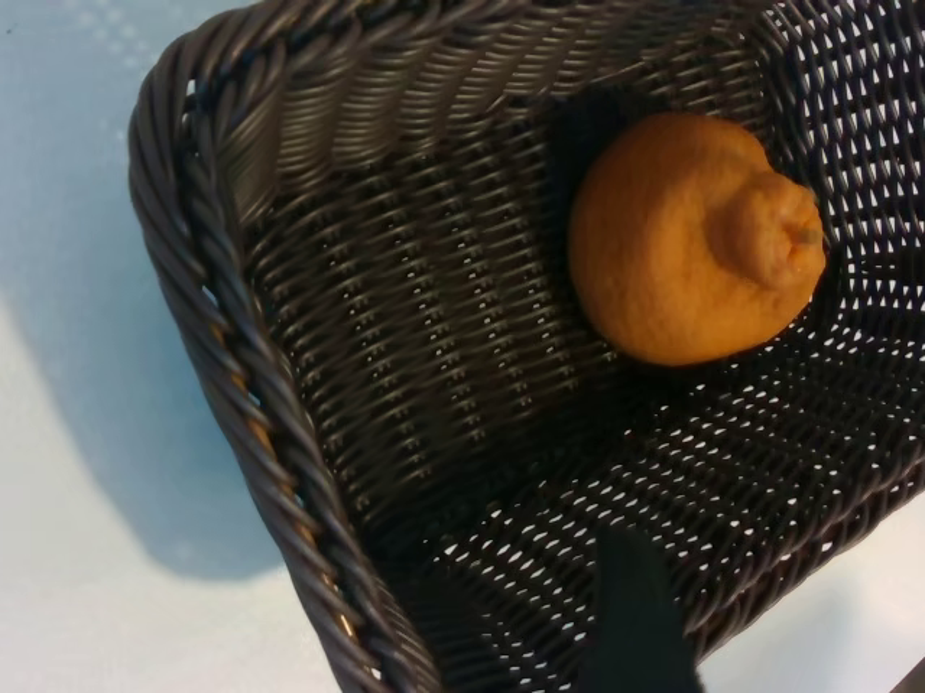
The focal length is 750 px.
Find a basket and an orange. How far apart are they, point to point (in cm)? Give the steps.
Basket: at (354, 169), depth ≈ 17.2 cm
Orange: at (698, 259), depth ≈ 17.6 cm
Offset in the image plane ≈ 8.3 cm
Depth offset = 17.6 - 17.2 = 0.4 cm
Total distance = √(offset in the image plane² + depth offset²) = √(8.3² + 0.4²) = 8.3 cm
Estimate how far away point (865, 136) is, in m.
0.212
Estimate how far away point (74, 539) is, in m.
0.166
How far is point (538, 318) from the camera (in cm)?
19.8
